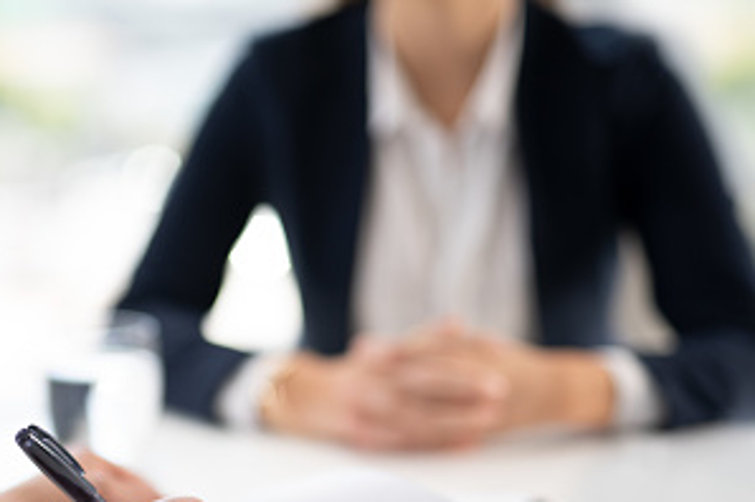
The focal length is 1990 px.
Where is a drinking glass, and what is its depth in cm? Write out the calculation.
Location: (107, 384)
Endpoints: (97, 452), (120, 313)
Size in the image = √((120 − 97)² + (452 − 313)²) = 141 px
Physical size ≈ 9.4 cm
Depth = focal length × physical size / size in the image = 1990 × 9.4 / 141 = 132.7 cm
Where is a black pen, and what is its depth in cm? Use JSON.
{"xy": [64, 472], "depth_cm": 97.1}
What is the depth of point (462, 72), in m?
1.841
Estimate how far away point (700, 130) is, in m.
1.729
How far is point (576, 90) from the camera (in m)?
1.761
